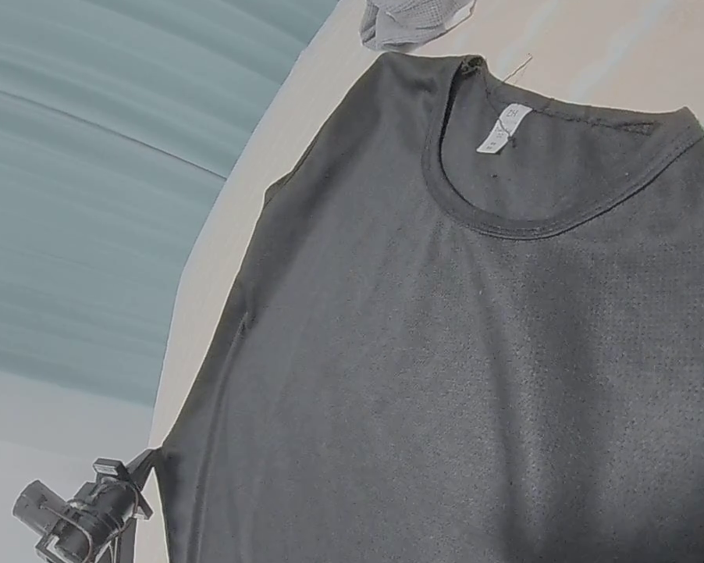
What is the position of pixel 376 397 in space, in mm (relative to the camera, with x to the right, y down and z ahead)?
(12, 58, 200)

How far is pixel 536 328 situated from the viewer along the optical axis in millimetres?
136

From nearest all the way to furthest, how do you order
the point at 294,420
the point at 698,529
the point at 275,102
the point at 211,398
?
the point at 698,529
the point at 294,420
the point at 211,398
the point at 275,102

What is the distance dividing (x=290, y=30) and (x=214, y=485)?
150.1 cm

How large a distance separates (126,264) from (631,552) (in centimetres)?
211.7

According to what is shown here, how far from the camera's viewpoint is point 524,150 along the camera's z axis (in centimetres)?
18.4

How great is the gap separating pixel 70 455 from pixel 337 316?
101.35 inches

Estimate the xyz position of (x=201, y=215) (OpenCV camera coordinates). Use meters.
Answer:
(-0.646, -0.302, 1.764)

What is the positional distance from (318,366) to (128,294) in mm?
2018

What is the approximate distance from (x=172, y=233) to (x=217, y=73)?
0.711 m

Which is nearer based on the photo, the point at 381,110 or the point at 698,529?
the point at 698,529

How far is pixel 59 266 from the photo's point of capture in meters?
1.780

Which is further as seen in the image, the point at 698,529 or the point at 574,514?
the point at 574,514

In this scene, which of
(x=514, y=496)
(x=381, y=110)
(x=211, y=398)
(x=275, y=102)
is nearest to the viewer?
(x=514, y=496)

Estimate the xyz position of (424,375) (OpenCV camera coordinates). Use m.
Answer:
(0.033, 0.042, 0.177)

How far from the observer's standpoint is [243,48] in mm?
1406

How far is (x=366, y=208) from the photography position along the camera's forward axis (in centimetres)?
29.0

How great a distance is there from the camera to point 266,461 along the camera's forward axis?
0.930ft

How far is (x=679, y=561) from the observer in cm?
6.3

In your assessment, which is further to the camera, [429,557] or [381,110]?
[381,110]

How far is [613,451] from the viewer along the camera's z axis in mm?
94

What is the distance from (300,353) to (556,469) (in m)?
0.215

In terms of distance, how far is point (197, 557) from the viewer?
0.355 metres
